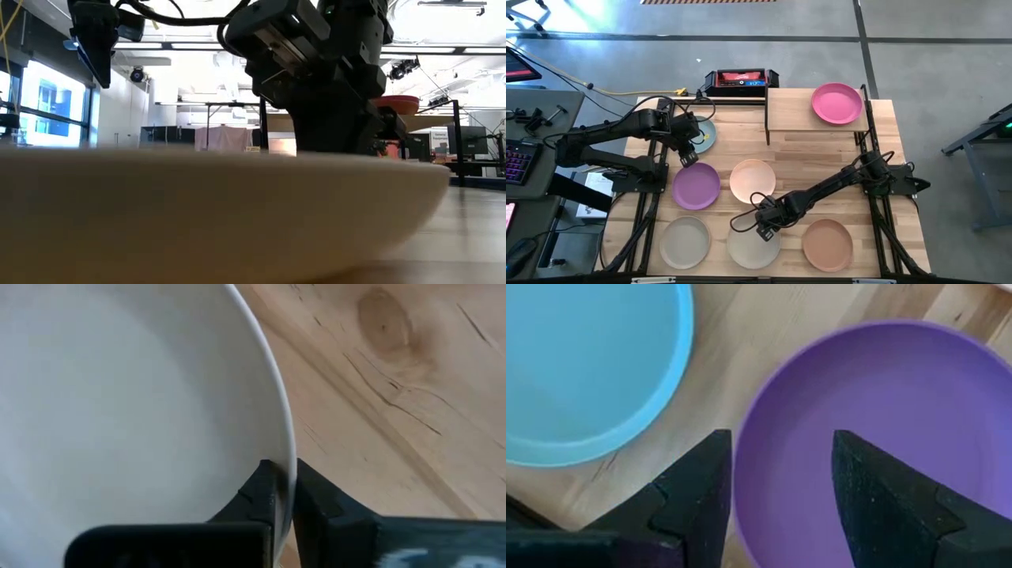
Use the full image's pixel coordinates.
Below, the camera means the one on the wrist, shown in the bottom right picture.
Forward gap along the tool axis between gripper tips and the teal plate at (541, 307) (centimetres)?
17.3 cm
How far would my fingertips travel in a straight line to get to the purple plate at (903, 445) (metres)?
0.195 m
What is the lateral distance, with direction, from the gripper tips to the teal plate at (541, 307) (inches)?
5.6 in to the left
